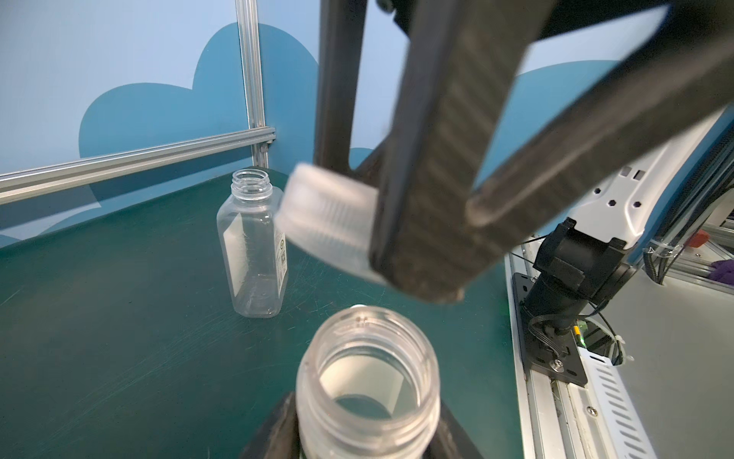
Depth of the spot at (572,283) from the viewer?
about 305 mm

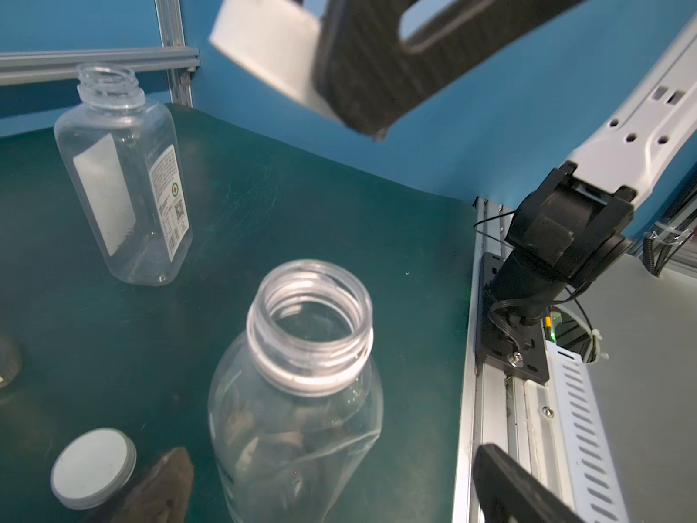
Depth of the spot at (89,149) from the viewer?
about 192 mm

